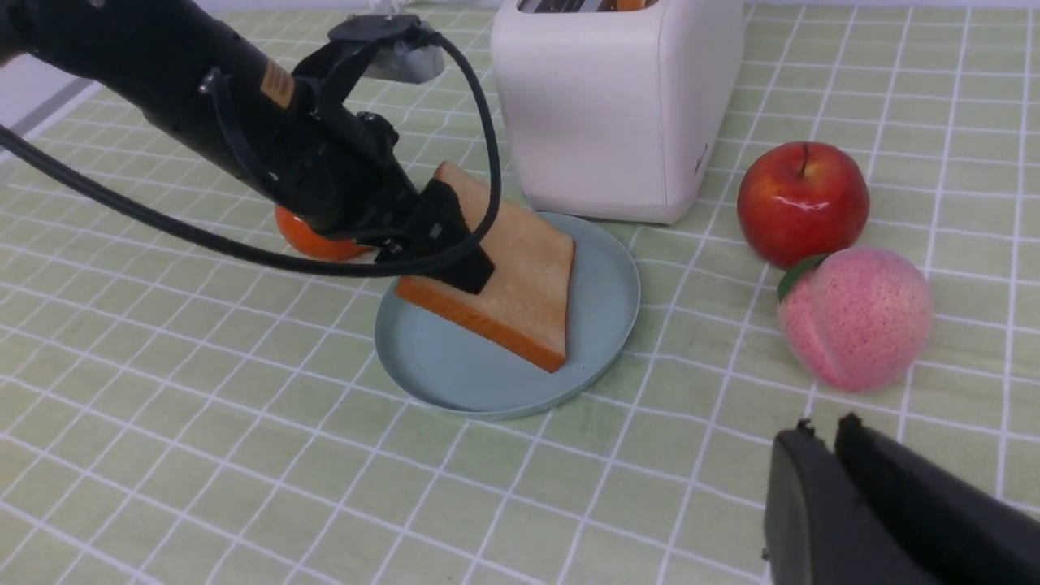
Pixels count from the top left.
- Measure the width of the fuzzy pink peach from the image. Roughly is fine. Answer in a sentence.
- The real-world width of the fuzzy pink peach is close to 78 mm.
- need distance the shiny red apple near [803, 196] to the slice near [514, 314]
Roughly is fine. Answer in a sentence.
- The direct distance between the shiny red apple near [803, 196] and the slice near [514, 314] works out to 194 mm.
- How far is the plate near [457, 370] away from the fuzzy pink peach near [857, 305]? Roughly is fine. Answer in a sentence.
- The segment joining the plate near [457, 370] and the fuzzy pink peach near [857, 305] has a length of 254 mm.
